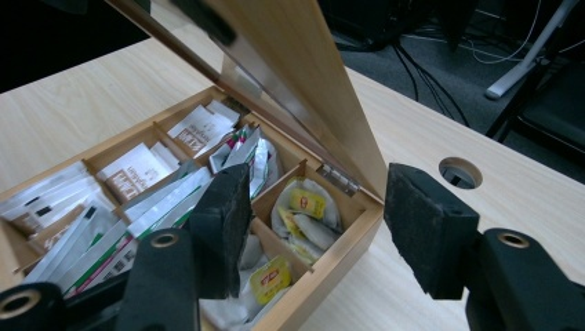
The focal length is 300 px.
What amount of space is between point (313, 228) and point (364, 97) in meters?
0.267

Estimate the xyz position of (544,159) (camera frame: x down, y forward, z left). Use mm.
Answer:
(-24, 1202, -1020)

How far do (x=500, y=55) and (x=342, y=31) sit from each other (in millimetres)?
935

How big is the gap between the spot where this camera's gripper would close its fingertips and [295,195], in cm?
15.4

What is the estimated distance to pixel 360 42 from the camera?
177.0cm

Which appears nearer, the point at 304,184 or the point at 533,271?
the point at 533,271

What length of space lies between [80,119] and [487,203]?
522 millimetres

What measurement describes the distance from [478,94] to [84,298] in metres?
1.794

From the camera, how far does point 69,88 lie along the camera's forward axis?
44.9cm

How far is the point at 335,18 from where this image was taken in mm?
1726

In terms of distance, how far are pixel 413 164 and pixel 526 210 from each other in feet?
0.413

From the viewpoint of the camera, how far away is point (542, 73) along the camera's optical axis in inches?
30.13

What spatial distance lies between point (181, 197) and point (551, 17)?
6.835 ft

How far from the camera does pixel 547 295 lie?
0.166 ft

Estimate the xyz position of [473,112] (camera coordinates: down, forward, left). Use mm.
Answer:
(-252, 1420, -867)

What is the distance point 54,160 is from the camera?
358 mm

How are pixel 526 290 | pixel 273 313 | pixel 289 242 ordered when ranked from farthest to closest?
pixel 289 242, pixel 273 313, pixel 526 290

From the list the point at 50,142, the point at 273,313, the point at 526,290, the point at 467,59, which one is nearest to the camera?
the point at 526,290

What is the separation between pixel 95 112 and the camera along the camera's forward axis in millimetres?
415

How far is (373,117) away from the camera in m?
0.418

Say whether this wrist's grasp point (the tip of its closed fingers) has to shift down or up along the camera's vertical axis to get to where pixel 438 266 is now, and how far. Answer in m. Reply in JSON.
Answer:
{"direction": "down", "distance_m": 0.018}

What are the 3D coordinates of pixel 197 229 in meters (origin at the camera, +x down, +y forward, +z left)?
(0.015, 0.070, 0.022)

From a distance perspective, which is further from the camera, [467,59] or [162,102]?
[467,59]

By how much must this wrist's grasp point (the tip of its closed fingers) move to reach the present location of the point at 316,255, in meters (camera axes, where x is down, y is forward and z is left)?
(0.066, 0.127, -0.011)

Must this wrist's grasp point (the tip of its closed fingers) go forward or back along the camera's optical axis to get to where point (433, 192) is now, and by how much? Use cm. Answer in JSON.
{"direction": "back", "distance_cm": 3.4}

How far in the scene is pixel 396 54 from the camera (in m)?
1.737

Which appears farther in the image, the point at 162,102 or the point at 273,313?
the point at 162,102
